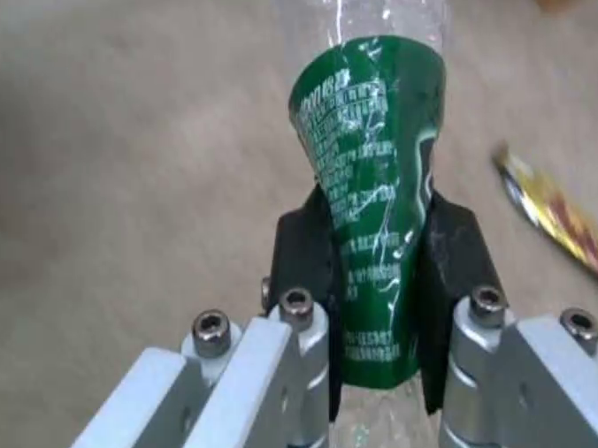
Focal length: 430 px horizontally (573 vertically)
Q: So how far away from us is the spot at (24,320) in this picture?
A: Approx. 368 millimetres.
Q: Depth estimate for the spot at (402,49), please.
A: Approx. 110 millimetres.
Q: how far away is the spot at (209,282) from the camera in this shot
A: Approx. 409 millimetres.
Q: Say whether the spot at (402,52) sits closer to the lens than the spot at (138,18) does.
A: Yes.
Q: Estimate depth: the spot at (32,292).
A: Approx. 381 millimetres.
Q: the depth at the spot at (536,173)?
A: Approx. 548 millimetres.
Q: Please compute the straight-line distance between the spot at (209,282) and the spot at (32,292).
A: Approx. 145 millimetres.
